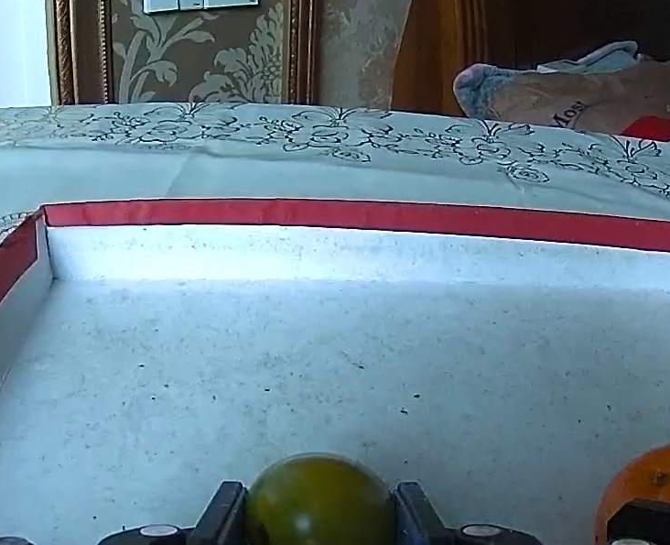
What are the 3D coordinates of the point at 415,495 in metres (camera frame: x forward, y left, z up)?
(0.137, -0.017, -0.046)

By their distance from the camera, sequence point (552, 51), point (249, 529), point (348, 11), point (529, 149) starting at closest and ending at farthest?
point (249, 529)
point (529, 149)
point (348, 11)
point (552, 51)

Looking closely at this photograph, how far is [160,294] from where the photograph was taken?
0.896ft

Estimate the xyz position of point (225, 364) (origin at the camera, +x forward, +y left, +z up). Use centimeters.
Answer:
(23.7, 3.8, -3.2)

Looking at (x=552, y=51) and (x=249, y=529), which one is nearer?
(x=249, y=529)

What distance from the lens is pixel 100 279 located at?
0.28 m

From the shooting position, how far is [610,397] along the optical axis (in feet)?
0.76

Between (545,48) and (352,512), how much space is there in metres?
1.34

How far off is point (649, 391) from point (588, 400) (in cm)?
2.9

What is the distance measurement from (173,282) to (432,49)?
0.98 metres

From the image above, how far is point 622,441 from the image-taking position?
21.0cm

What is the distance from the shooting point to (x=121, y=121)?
0.52 metres

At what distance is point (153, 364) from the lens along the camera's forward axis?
0.23 m

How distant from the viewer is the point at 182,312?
264 mm

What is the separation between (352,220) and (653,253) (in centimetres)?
14.4

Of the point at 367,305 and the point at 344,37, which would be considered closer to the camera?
the point at 367,305

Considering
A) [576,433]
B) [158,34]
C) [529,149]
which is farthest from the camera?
[158,34]

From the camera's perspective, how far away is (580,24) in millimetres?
1398

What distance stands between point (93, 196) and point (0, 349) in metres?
0.17

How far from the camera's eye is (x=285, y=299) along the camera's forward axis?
0.28m

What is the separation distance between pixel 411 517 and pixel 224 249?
0.586ft

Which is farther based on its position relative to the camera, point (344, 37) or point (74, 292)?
point (344, 37)

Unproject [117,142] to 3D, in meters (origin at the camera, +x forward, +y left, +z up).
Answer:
(0.470, 0.155, 0.095)
